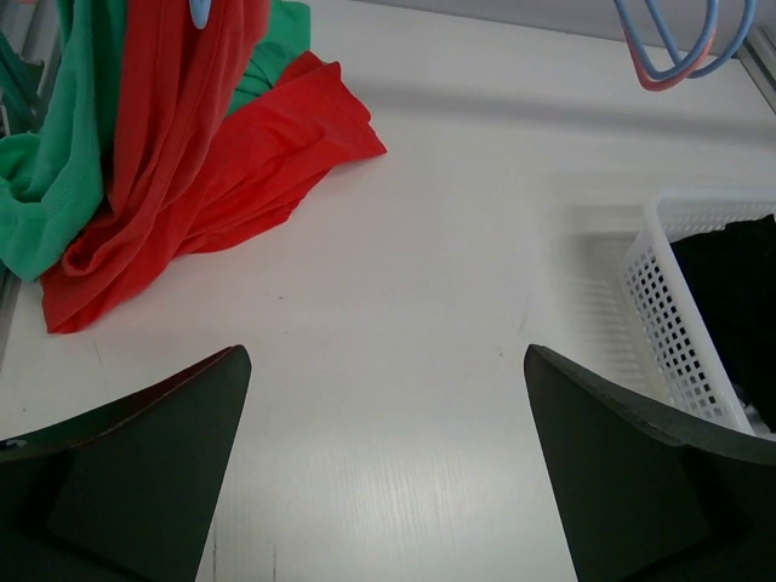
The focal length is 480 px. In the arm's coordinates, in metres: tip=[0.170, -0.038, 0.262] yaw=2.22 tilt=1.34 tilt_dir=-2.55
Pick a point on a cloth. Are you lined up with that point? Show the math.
Cloth: pixel (52, 190)
Where the gripper would land if lowered straight down: (322, 457)
Gap right in the picture ≈ -0.170 m
Gap up in the picture ≈ 0.120 m
Picture right, in the arm's axes = (cos(yaw), sin(yaw)) = (cos(2.22), sin(2.22)) = (-0.605, 0.797)
Picture up, in the arm's axes = (-sin(yaw), cos(yaw)) = (-0.797, -0.605)
Move = gap right × picture right + gap up × picture up = -0.170 × (-0.605, 0.797) + 0.120 × (-0.797, -0.605) = (0.007, -0.208) m
Target = tip + move = (0.170, -0.038) + (0.007, -0.208) = (0.177, -0.246) m
Length of the move = √(0.007² + (-0.208)²) = 0.208 m
Lined up (within 0.02 m)? 0.208 ≥ 0.02, so no
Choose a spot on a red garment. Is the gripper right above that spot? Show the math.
Red garment: pixel (238, 199)
Where the gripper would land if lowered straight down: (322, 457)
Gap right in the picture ≈ -0.090 m
Gap up in the picture ≈ 0.217 m
Picture right, in the arm's axes = (cos(yaw), sin(yaw)) = (cos(2.22), sin(2.22)) = (-0.605, 0.797)
Picture up, in the arm's axes = (-sin(yaw), cos(yaw)) = (-0.797, -0.605)
Move = gap right × picture right + gap up × picture up = -0.090 × (-0.605, 0.797) + 0.217 × (-0.797, -0.605) = (-0.118, -0.203) m
Target = tip + move = (0.170, -0.038) + (-0.118, -0.203) = (0.052, -0.241) m
Length of the move = √((-0.118)² + (-0.203)²) = 0.235 m
Lined up (within 0.02 m)? 0.235 ≥ 0.02, so no
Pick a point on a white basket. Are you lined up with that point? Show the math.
White basket: pixel (699, 384)
Where the gripper would land if lowered straight down: (322, 457)
Gap right in the picture ≈ 0.326 m
Gap up in the picture ≈ 0.061 m
Picture right, in the arm's axes = (cos(yaw), sin(yaw)) = (cos(2.22), sin(2.22)) = (-0.605, 0.797)
Picture up, in the arm's axes = (-sin(yaw), cos(yaw)) = (-0.797, -0.605)
Move = gap right × picture right + gap up × picture up = 0.326 × (-0.605, 0.797) + 0.061 × (-0.797, -0.605) = (-0.246, 0.223) m
Target = tip + move = (0.170, -0.038) + (-0.246, 0.223) = (-0.076, 0.185) m
Length of the move = √((-0.246)² + 0.223²) = 0.332 m
Lined up (within 0.02 m)? 0.332 ≥ 0.02, so no
